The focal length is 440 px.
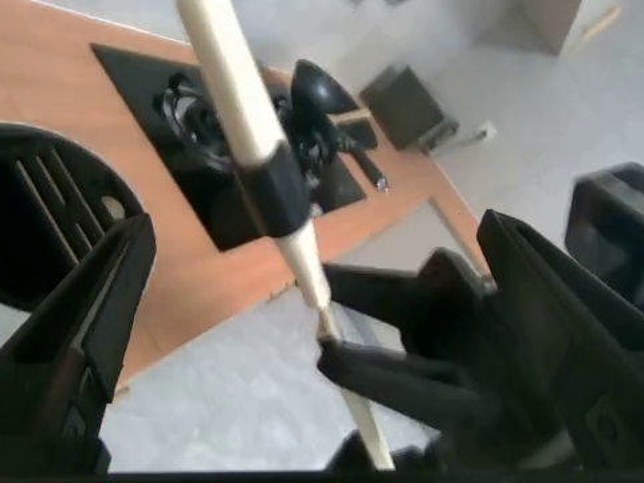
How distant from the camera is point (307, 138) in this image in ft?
3.380

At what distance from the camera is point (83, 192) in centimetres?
27.7

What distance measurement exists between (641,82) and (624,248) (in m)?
2.032

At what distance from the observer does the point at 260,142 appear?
0.416ft

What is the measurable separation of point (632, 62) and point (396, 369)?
2133 millimetres

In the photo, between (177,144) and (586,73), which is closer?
(177,144)

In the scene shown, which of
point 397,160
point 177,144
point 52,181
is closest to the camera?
point 52,181

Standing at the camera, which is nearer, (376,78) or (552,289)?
(552,289)

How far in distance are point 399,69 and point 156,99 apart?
1237 millimetres

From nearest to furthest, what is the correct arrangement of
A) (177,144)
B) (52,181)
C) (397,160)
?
(52,181)
(177,144)
(397,160)

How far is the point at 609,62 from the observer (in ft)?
5.922

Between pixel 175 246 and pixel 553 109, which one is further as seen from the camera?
pixel 553 109

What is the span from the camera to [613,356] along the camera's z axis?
0.258 feet

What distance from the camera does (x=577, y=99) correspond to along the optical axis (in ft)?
6.101

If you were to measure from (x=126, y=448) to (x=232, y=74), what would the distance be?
4.388ft

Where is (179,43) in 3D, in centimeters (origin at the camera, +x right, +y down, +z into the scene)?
(-31.6, -43.8, 94.3)

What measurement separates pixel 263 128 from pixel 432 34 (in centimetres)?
176.3

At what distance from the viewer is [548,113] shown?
1.905 m

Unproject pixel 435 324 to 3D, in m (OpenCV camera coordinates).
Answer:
(0.057, 0.042, 0.223)

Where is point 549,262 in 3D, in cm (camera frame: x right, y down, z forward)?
(5.2, 0.5, 10.3)

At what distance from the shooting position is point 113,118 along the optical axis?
65.4 cm

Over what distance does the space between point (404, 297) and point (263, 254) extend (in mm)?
592

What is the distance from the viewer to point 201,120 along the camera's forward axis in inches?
33.57
